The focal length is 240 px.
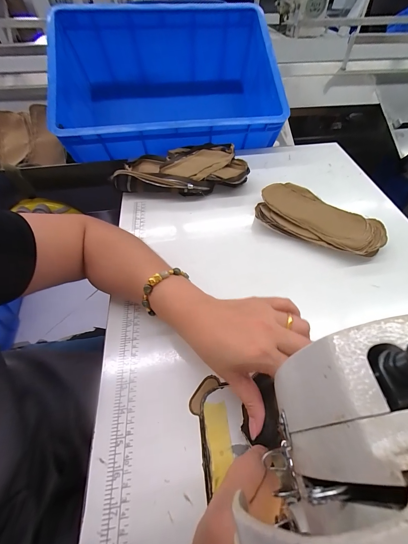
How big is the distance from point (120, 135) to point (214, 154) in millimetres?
207

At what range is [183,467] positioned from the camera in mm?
250

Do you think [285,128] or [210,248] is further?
[285,128]

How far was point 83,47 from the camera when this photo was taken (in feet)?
1.99

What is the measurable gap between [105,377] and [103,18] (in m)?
0.80

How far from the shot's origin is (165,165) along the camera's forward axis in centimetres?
48.7

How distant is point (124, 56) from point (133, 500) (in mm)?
949

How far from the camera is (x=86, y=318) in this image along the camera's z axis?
73.8 cm

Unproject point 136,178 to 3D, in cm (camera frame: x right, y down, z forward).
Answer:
(-12.5, -17.8, 45.1)

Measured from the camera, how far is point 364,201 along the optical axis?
466 mm

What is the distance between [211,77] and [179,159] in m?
0.45

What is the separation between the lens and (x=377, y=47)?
765 millimetres

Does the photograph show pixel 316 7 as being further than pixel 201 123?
Yes

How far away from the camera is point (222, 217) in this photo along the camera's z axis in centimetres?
45.2

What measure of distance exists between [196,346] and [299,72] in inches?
40.31

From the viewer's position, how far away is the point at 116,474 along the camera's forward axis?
0.25m

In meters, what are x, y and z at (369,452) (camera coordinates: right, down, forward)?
(0.053, 0.057, 0.078)

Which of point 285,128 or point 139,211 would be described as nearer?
point 139,211

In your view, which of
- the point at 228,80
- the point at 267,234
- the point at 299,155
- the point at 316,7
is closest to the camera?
the point at 267,234

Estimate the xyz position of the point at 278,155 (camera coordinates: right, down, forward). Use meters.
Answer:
(0.182, -0.287, 0.566)

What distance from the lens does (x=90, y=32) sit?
0.58 metres

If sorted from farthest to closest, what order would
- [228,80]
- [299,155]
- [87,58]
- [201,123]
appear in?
[228,80] → [87,58] → [299,155] → [201,123]

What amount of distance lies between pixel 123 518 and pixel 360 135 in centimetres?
213.2
